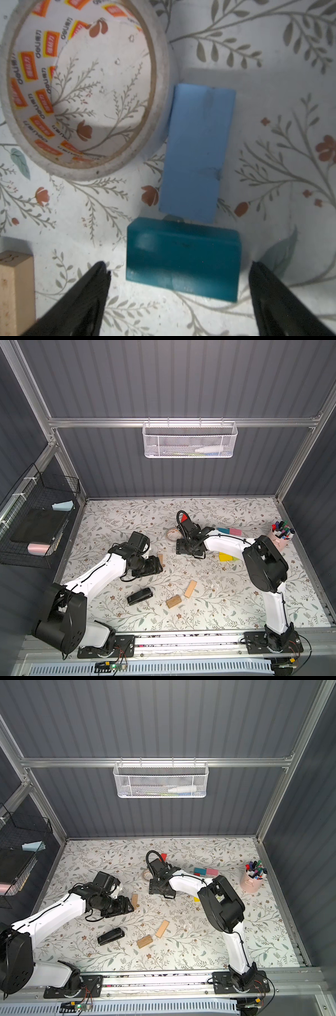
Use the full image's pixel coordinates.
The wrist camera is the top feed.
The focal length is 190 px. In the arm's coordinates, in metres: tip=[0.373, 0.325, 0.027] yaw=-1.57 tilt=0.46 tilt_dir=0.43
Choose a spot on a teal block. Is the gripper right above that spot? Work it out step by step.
Teal block: at (182, 258)
Spot straight below the gripper: (182, 270)
Error right in the picture ≈ 0.000 m
Error up in the picture ≈ 0.006 m
Picture right, in the arm's axes = (cos(yaw), sin(yaw)) = (cos(-1.57), sin(-1.57)) = (0.001, -1.000)
Picture up, in the arm's axes = (-sin(yaw), cos(yaw)) = (1.000, 0.001)
Move = error right * picture right + error up * picture up = 0.000 * (0.001, -1.000) + 0.006 * (1.000, 0.001) = (0.006, 0.000) m
New position = tip + move = (0.373, 0.325) + (0.006, 0.000) = (0.379, 0.325) m
Length of the move = sqrt(0.006^2 + 0.000^2) = 0.006 m
Lined up (within 0.02 m)? 0.006 < 0.02, so yes
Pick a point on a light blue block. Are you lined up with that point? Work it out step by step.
Light blue block: at (198, 151)
Spot straight below the gripper: (182, 270)
Error right in the picture ≈ 0.008 m
Error up in the picture ≈ 0.057 m
Picture right, in the arm's axes = (cos(yaw), sin(yaw)) = (cos(-1.57), sin(-1.57)) = (0.001, -1.000)
Picture up, in the arm's axes = (-sin(yaw), cos(yaw)) = (1.000, 0.001)
Move = error right * picture right + error up * picture up = 0.008 * (0.001, -1.000) + 0.057 * (1.000, 0.001) = (0.057, -0.008) m
New position = tip + move = (0.373, 0.325) + (0.057, -0.008) = (0.430, 0.317) m
Length of the move = sqrt(0.057^2 + (-0.008)^2) = 0.058 m
Lined up (within 0.02 m)? 0.058 >= 0.02, so no
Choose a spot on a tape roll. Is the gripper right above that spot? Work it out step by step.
Tape roll: at (83, 95)
Spot straight below the gripper: (182, 270)
Error right in the picture ≈ -0.065 m
Error up in the picture ≈ 0.089 m
Picture right, in the arm's axes = (cos(yaw), sin(yaw)) = (cos(-1.57), sin(-1.57)) = (0.001, -1.000)
Picture up, in the arm's axes = (-sin(yaw), cos(yaw)) = (1.000, 0.001)
Move = error right * picture right + error up * picture up = -0.065 * (0.001, -1.000) + 0.089 * (1.000, 0.001) = (0.089, 0.065) m
New position = tip + move = (0.373, 0.325) + (0.089, 0.065) = (0.462, 0.390) m
Length of the move = sqrt(0.089^2 + 0.065^2) = 0.110 m
Lined up (within 0.02 m)? 0.110 >= 0.02, so no
